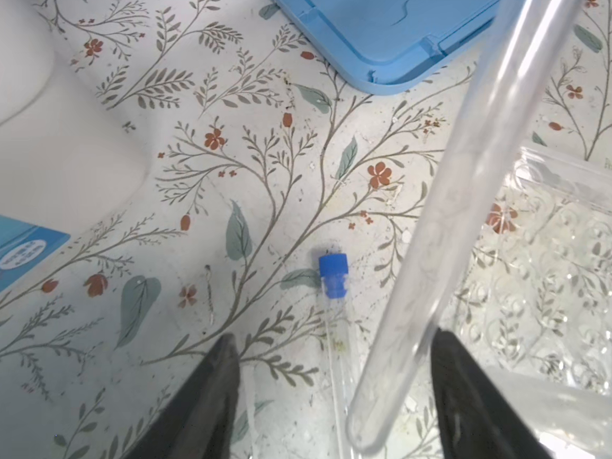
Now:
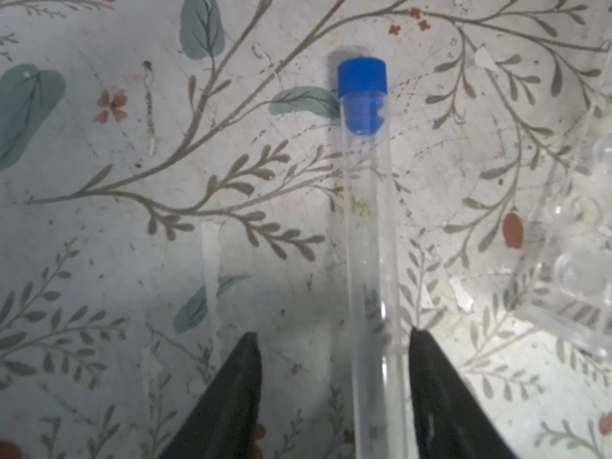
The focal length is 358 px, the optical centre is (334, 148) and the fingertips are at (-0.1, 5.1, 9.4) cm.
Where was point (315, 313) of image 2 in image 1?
[315, 422]
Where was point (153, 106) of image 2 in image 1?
[212, 293]
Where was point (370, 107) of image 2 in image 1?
[339, 284]
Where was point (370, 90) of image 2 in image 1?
[337, 274]
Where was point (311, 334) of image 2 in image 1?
[314, 437]
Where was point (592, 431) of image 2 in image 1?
out of view
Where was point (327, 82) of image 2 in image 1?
[313, 265]
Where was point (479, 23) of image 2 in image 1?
[403, 214]
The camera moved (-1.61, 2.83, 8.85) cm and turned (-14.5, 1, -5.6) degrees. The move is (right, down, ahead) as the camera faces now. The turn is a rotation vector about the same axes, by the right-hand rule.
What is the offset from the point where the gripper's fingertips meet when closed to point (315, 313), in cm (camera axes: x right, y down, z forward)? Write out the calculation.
Match in image 1: (315, 422)
Lens distortion: small, but non-square pixels can throw off triangulation
Depth ≈ 10.8 cm
Right of the camera ≈ -0.6 cm
Down from the camera ≈ 4.7 cm
Offset = (right, down, depth) − fingertips = (-0.6, 4.7, 10.8) − (-0.1, 5.1, 9.4) = (-0.5, -0.4, 1.4) cm
Between the fingers? maybe
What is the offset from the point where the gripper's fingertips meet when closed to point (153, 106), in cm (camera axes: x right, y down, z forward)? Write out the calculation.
Match in image 1: (212, 293)
Lens distortion: small, but non-square pixels can throw off triangulation
Depth ≈ 11.4 cm
Right of the camera = (x − centre x) × depth ÷ focal length = (153 − 334) × 11.4 ÷ 358 = -5.8 cm
Down from the camera = (y − centre y) × depth ÷ focal length = (106 − 148) × 11.4 ÷ 358 = -1.3 cm
Offset = (right, down, depth) − fingertips = (-5.8, -1.3, 11.4) − (-0.1, 5.1, 9.4) = (-5.7, -6.4, 2.0) cm
Between the fingers? no
